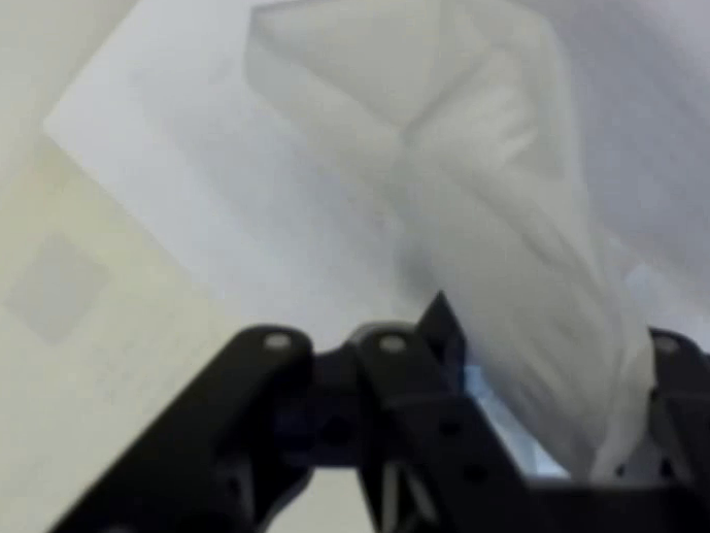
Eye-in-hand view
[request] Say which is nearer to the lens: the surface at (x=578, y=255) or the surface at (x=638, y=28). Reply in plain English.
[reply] In this photo, of the surface at (x=578, y=255) and the surface at (x=638, y=28), the one closer to the camera is the surface at (x=578, y=255).
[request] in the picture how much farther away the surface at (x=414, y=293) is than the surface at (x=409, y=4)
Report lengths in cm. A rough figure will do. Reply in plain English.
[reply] Relative to the camera, the surface at (x=414, y=293) is deeper than the surface at (x=409, y=4) by 5 centimeters.
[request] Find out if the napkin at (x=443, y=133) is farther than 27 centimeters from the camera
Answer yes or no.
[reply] No.
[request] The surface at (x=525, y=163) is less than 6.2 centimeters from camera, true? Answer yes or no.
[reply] No.
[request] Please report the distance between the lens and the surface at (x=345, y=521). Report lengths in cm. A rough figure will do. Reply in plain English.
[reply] The estimated depth of the surface at (x=345, y=521) from the camera is 20 centimeters.
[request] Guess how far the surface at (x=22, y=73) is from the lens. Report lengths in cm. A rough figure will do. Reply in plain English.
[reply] The depth of the surface at (x=22, y=73) is 21 centimeters.
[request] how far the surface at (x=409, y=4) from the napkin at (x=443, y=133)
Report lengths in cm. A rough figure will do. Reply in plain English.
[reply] The 3D distance between the surface at (x=409, y=4) and the napkin at (x=443, y=133) comes to 3 centimeters.
